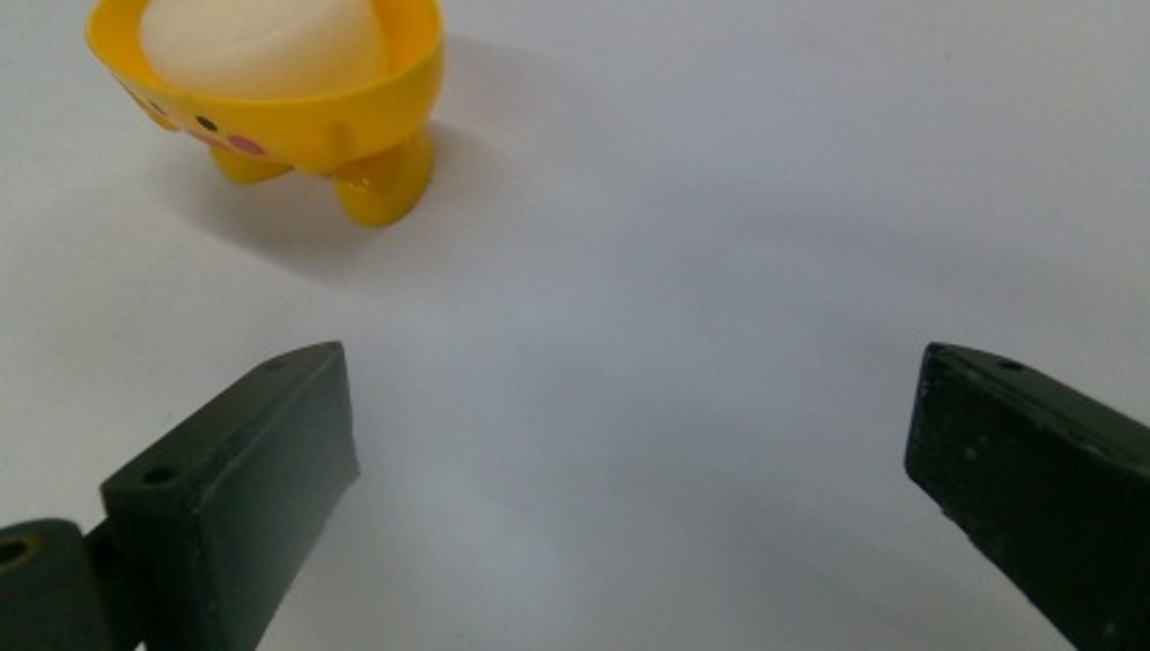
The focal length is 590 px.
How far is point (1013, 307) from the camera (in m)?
0.156
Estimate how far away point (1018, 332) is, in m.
0.152
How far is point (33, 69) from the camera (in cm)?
27.6
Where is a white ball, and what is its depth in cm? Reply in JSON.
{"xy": [237, 47], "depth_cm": 15.7}
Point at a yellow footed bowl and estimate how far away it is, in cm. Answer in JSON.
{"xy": [348, 134], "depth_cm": 16.2}
